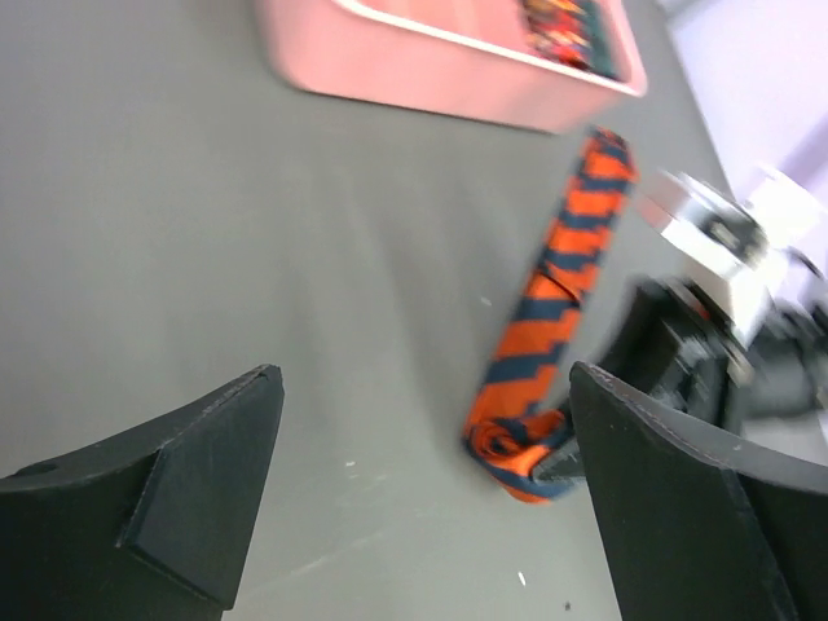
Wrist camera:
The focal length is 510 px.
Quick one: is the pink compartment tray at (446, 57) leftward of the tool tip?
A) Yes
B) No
B

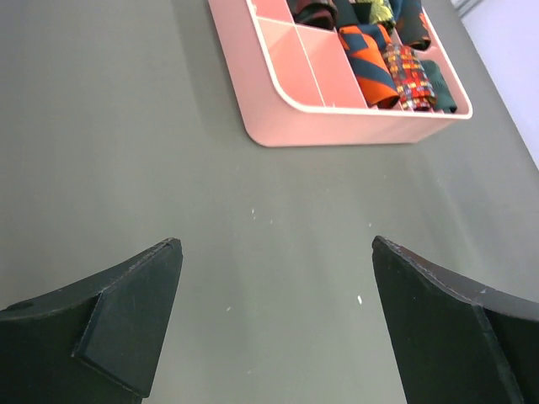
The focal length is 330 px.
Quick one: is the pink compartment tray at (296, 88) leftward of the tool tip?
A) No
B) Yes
A

